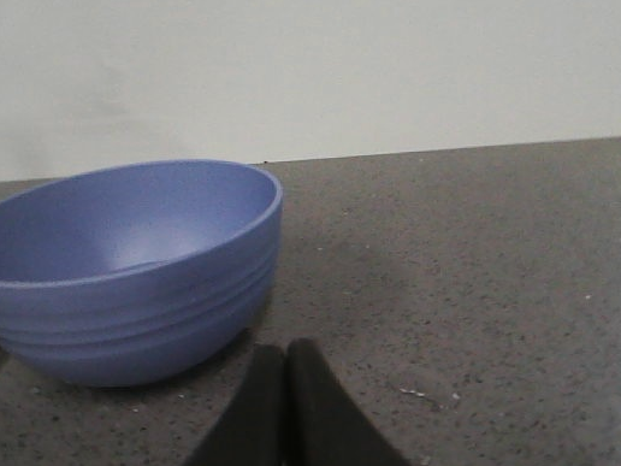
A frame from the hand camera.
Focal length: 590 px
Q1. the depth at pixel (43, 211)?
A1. 30.6 cm.

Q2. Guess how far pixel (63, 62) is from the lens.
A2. 55.8 cm.

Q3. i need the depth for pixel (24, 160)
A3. 59.8 cm.

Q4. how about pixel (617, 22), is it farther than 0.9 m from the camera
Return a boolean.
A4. False

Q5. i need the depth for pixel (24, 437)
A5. 24.0 cm.

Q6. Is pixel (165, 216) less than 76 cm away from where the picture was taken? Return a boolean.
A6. True

